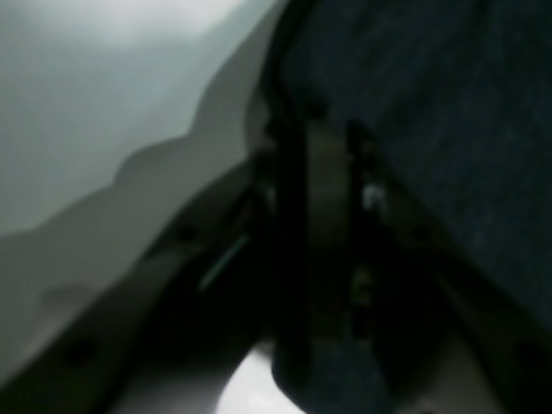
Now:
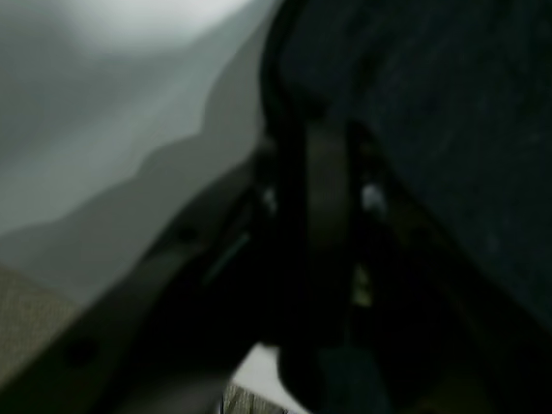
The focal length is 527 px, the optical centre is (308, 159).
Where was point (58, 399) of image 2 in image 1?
on the gripper
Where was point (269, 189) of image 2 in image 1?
on the gripper
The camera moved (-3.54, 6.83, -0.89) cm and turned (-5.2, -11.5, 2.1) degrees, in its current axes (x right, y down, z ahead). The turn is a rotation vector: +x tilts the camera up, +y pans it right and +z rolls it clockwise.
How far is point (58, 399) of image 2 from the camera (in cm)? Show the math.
Match in image 1: it moves with the camera, so can't triangulate
Estimated depth: about 5.5 cm
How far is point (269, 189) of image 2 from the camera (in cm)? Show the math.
Match in image 1: it moves with the camera, so can't triangulate
Estimated depth: about 9.6 cm
